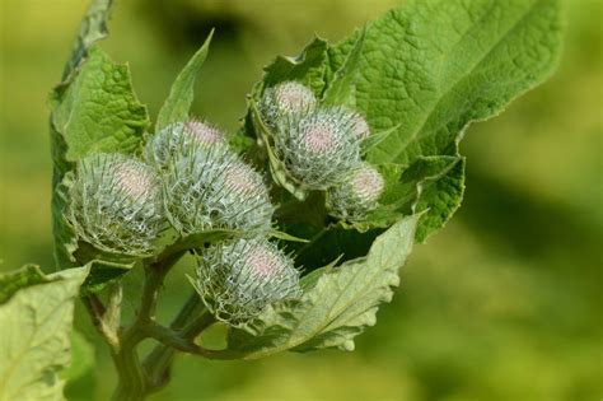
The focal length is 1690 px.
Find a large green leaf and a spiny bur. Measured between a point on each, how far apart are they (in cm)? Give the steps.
Large green leaf: pixel (330, 302), depth ≈ 34.6 cm
Spiny bur: pixel (244, 278), depth ≈ 35.3 cm
Offset in the image plane ≈ 1.8 cm
Depth offset = 35.3 - 34.6 = 0.7 cm
Straight-line distance = √(offset in the image plane² + depth offset²) = √(1.8² + 0.7²) = 1.9 cm
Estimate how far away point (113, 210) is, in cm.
35.6
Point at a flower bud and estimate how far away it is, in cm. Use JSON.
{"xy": [215, 194], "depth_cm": 35.8}
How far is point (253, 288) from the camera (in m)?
0.356
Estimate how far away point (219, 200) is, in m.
0.358
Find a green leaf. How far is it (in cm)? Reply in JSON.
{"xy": [89, 131], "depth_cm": 37.8}
